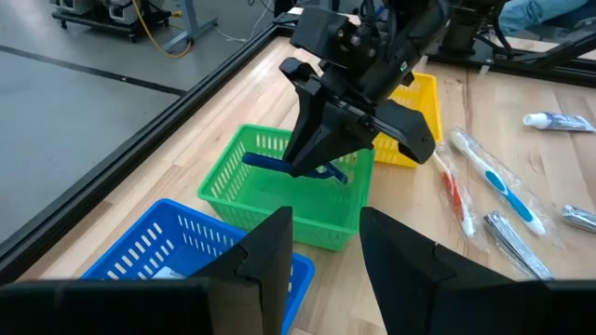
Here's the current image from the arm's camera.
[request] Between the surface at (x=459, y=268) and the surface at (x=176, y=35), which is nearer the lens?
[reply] The surface at (x=459, y=268)
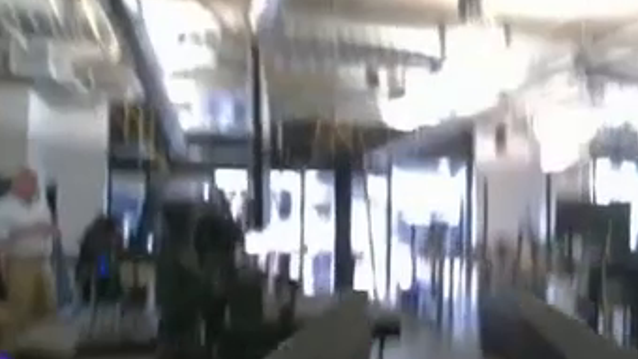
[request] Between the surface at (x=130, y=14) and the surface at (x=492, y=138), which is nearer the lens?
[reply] The surface at (x=130, y=14)
